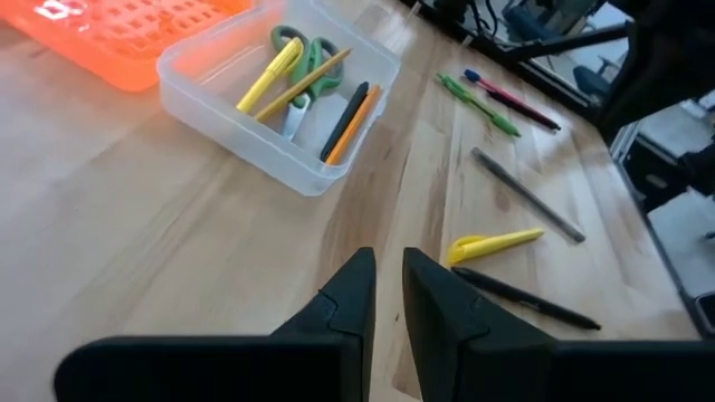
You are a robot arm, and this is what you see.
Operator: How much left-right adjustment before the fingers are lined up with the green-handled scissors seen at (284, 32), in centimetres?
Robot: Approximately 8.4 centimetres to the left.
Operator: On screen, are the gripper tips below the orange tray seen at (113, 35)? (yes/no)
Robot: Yes.
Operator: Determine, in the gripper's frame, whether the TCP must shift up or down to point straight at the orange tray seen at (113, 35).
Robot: For pointing at the orange tray seen at (113, 35), the required vertical shift in the gripper's frame is up.
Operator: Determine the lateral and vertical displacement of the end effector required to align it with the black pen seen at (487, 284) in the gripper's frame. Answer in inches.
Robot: To line the gripper up with the black pen seen at (487, 284) in its own frame, it should move 3.4 inches to the right and 3.7 inches down.
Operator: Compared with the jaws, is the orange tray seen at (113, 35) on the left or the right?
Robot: Easy: left.
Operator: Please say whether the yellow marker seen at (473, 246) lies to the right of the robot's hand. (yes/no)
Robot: yes
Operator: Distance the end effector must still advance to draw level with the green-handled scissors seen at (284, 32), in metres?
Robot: 0.287 metres more.
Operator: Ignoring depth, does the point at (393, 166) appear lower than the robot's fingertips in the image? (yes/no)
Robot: No.
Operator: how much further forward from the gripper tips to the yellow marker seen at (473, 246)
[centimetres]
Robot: The yellow marker seen at (473, 246): 16.0 centimetres.
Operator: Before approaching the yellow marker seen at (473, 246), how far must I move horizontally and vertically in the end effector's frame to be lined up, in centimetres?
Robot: Shift 7.8 centimetres to the right and 7.3 centimetres down.
